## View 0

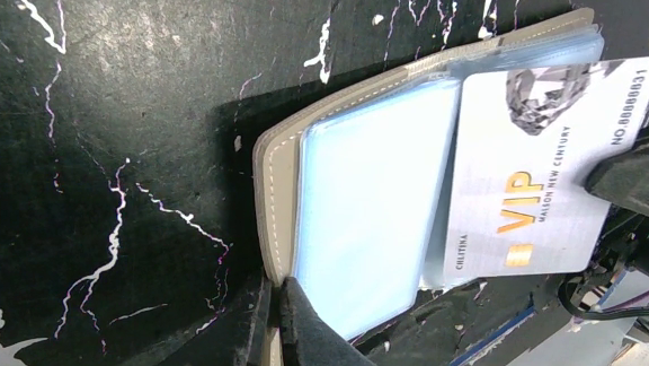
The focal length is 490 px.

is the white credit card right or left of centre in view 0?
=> Right
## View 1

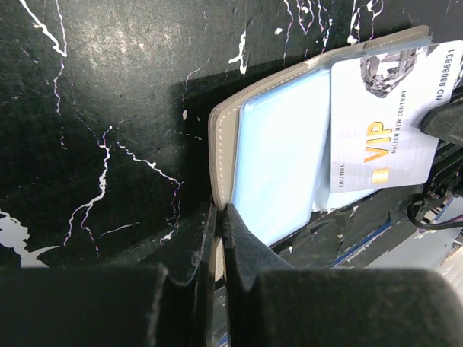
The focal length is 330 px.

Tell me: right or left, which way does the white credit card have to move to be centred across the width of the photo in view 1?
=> Left
